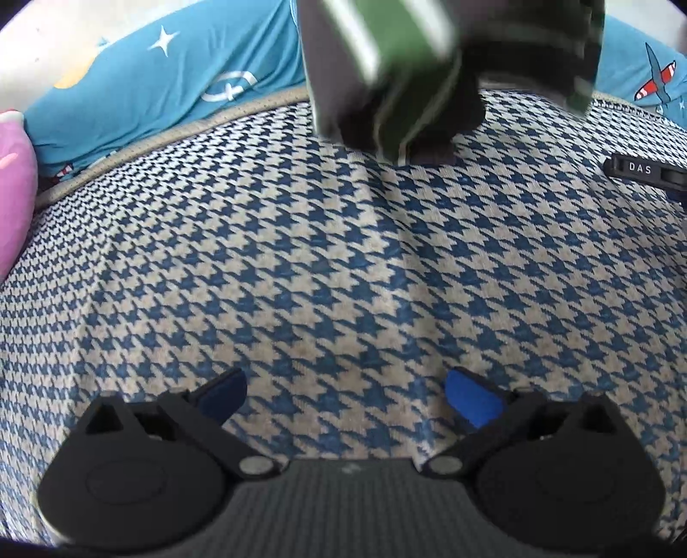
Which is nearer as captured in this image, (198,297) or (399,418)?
(399,418)

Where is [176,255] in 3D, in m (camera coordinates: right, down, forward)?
(-0.161, -0.037, 0.264)

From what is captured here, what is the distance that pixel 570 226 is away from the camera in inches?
8.75

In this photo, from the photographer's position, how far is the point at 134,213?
0.310 metres

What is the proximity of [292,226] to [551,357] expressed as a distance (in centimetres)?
21.9

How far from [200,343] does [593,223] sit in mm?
342

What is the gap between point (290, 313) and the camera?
0.218m

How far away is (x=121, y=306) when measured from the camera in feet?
0.803

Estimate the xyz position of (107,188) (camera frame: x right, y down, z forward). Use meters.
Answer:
(-0.367, -0.162, 0.358)

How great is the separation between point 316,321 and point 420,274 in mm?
78

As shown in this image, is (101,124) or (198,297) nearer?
(198,297)

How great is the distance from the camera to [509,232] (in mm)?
228

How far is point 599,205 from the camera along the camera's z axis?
9.00 inches

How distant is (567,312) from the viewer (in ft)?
0.616

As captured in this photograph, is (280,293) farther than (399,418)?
Yes

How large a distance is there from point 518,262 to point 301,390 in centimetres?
17.8

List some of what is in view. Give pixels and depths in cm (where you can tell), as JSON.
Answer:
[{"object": "pink cushion", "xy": [15, 193]}, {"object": "houndstooth-patterned bed cover", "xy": [301, 266], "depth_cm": 23.6}]

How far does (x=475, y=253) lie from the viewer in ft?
0.729
